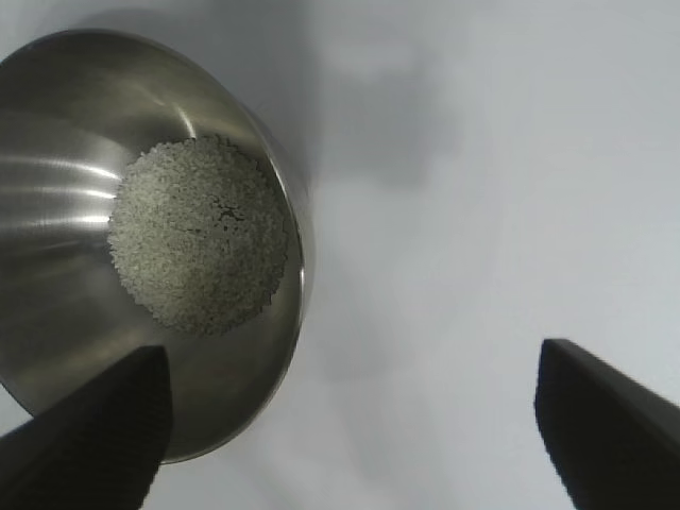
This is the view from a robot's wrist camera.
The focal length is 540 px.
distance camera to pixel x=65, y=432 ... 8 centimetres
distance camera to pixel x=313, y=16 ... 29 centimetres
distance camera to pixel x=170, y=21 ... 31 centimetres
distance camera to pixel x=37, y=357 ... 28 centimetres
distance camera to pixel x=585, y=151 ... 26 centimetres
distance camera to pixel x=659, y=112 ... 25 centimetres
